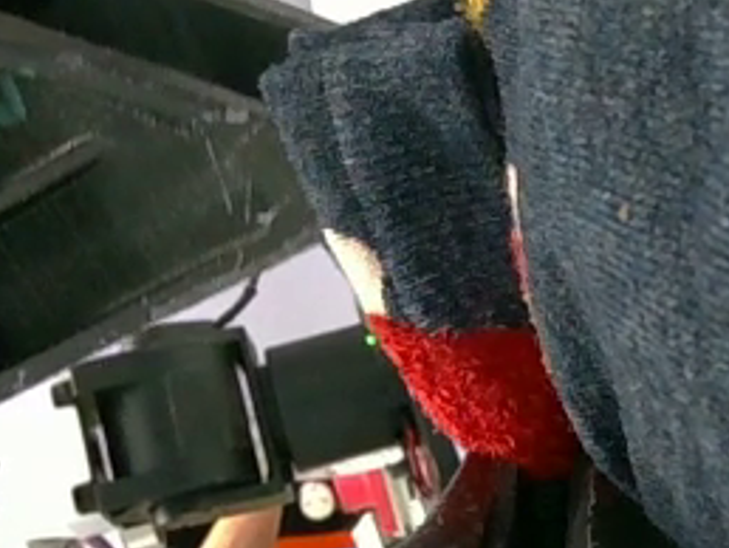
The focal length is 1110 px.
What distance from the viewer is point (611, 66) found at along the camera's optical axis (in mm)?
82

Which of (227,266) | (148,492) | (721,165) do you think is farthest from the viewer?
(148,492)

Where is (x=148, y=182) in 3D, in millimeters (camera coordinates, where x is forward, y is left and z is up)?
(155, 28, 12)

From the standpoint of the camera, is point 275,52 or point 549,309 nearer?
point 549,309

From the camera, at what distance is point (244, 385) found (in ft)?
1.738

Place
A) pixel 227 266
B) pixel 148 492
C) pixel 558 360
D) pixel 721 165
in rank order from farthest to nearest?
pixel 148 492 > pixel 227 266 > pixel 558 360 > pixel 721 165

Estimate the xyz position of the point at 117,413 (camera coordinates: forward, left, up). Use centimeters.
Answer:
(51.0, 10.5, -6.1)

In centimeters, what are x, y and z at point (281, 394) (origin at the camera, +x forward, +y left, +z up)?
(53.0, 3.7, -5.6)

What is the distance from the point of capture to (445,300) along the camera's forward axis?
126mm

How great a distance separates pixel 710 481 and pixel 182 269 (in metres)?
0.092

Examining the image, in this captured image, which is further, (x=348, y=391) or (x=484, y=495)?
(x=348, y=391)

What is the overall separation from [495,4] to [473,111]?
1.2 centimetres

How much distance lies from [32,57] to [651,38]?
0.098 m

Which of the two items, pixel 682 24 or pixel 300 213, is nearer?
pixel 682 24

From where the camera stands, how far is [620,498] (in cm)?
11.0

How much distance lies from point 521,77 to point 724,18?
0.039 m

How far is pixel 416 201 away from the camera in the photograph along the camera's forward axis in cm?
12.3

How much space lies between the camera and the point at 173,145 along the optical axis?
0.151m

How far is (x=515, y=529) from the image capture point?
0.124m

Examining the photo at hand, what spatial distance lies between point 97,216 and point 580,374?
0.081 metres

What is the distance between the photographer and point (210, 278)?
0.155 metres

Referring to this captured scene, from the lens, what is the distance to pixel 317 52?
0.423ft
